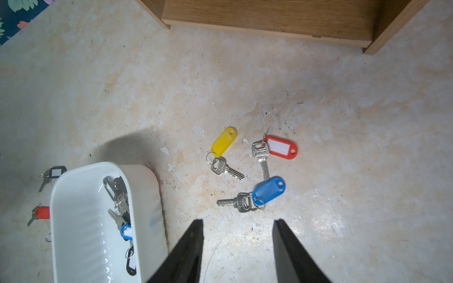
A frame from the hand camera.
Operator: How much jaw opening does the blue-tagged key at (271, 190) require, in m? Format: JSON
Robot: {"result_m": 0.021}
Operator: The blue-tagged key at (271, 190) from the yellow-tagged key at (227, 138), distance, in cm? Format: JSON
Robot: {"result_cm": 9.2}
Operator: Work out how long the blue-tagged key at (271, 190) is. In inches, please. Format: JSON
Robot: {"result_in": 1.9}
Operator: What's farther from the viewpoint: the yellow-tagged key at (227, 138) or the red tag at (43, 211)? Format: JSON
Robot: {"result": "red tag"}
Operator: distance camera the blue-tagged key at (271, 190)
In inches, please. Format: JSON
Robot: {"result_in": 8.5}
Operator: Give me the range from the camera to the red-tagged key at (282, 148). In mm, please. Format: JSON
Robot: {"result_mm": 216}
